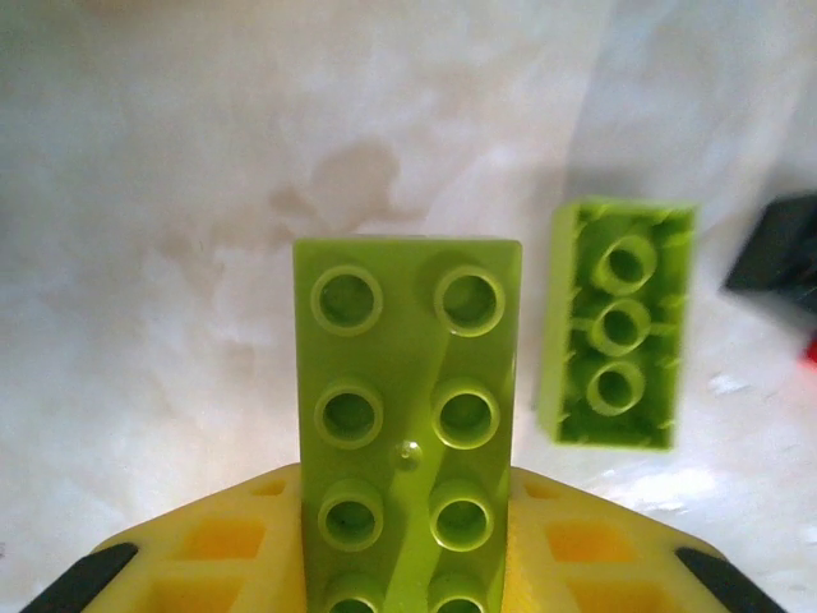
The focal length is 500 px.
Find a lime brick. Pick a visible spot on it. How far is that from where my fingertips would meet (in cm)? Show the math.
Where the fingertips would meet: at (404, 494), depth ~ 9.4 cm
Lime brick: at (406, 319), depth ~ 6.8 cm
Ahead = object depth - fingertip depth = 6.8 - 9.4 = -2.6 cm
Right of the fingertips ~ 0.0 cm
Down from the fingertips ~ -3.3 cm
Total distance = sqrt(ahead**2 + right**2 + down**2) = sqrt((-2.6)**2 + 0.0**2 + (-3.3)**2) = 4.2 cm
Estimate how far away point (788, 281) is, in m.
0.130
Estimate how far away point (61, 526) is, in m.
0.156
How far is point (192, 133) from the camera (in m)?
0.149
